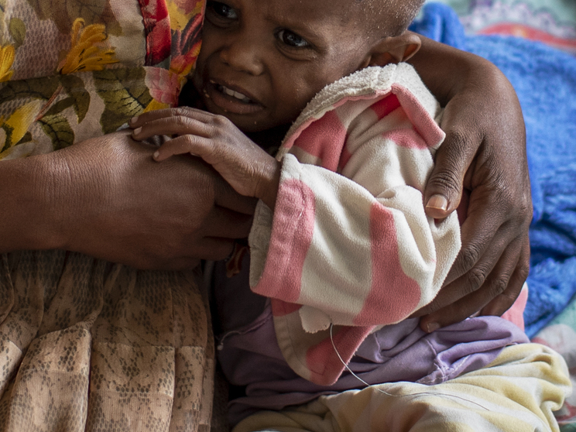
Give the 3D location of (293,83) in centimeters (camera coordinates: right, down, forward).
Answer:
(0, -12, 122)

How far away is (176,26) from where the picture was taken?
1174mm

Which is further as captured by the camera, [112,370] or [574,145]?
[574,145]

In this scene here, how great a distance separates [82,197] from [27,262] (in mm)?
118

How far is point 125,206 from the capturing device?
1112 mm

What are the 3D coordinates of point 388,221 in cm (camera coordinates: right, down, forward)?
(8, 0, 108)

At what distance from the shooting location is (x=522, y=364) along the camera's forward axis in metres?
1.24

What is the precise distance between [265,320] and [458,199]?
0.68 ft

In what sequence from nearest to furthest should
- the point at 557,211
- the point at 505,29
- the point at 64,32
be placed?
1. the point at 64,32
2. the point at 557,211
3. the point at 505,29

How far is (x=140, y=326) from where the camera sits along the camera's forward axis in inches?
46.3

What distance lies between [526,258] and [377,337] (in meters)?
0.18

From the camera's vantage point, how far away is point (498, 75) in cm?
132

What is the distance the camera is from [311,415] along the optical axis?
1.19 m

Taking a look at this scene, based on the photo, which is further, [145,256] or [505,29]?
[505,29]

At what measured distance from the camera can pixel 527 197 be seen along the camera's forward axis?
4.15 feet

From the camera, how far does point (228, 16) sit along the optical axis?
1233 millimetres

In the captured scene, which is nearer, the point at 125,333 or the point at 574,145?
the point at 125,333

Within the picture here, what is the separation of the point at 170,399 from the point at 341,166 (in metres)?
0.26

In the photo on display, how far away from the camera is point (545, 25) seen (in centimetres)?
202

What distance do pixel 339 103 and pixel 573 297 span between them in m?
0.47

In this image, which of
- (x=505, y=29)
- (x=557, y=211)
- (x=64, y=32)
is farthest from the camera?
(x=505, y=29)

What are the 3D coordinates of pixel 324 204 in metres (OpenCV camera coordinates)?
(0.03, -0.01, 1.08)

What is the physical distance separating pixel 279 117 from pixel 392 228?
219 mm
